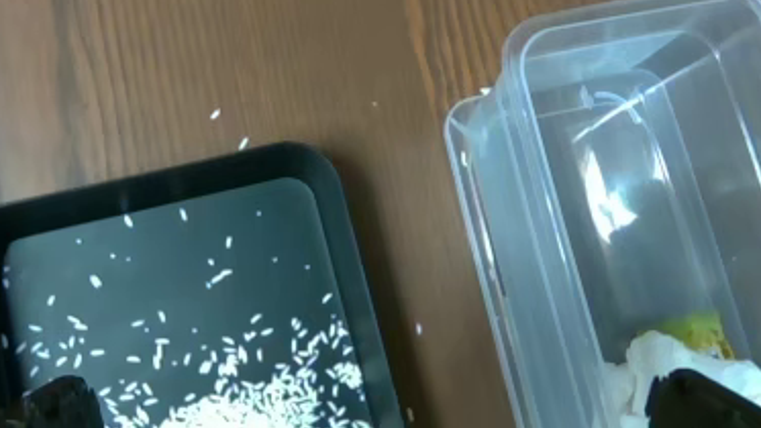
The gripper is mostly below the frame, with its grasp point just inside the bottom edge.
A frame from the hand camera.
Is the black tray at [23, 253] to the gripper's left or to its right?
left
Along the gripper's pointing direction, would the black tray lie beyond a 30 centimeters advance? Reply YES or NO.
NO
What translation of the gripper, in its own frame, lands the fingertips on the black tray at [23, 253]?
left: 17.1 centimeters, down: 10.5 centimeters and forward: 20.4 centimeters
